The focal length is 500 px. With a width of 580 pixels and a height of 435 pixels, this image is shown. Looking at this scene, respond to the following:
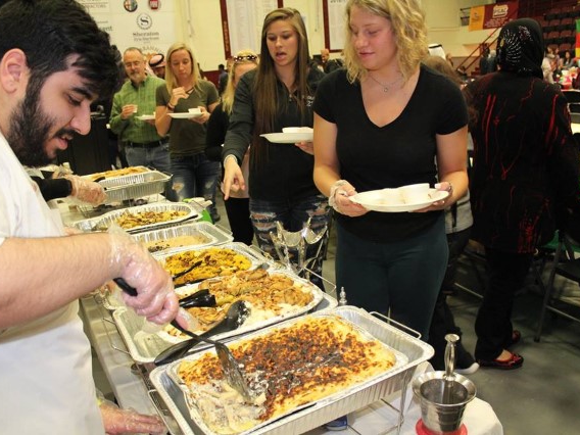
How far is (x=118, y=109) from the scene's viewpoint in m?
4.09

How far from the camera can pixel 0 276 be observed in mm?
557

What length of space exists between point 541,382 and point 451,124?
1473mm

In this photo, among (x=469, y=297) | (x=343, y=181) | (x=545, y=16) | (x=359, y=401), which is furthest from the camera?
(x=545, y=16)

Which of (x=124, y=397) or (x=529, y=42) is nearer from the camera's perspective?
(x=124, y=397)

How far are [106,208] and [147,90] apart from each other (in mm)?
1682

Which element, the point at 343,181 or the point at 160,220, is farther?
the point at 160,220

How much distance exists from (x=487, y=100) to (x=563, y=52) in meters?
11.2

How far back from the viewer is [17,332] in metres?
0.78

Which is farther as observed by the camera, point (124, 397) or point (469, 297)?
point (469, 297)

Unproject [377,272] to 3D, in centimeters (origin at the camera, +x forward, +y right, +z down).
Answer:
(157, 27, 17)

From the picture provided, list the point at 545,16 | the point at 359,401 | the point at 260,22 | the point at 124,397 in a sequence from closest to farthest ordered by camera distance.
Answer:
the point at 359,401 < the point at 124,397 < the point at 260,22 < the point at 545,16

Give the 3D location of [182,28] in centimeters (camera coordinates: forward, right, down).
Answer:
(808, -177, -310)

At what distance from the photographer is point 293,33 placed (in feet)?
6.76

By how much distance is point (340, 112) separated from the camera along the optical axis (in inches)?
61.5

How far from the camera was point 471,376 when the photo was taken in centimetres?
236

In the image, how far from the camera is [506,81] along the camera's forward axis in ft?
6.88

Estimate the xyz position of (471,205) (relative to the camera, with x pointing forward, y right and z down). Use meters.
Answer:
(2.34, 0.85, -0.06)

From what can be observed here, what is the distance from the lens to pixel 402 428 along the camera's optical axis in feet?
3.43

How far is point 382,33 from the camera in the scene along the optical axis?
4.77 feet

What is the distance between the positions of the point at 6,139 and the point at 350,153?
100 centimetres

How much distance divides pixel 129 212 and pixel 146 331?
1.37 m

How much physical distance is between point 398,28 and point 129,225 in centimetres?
143
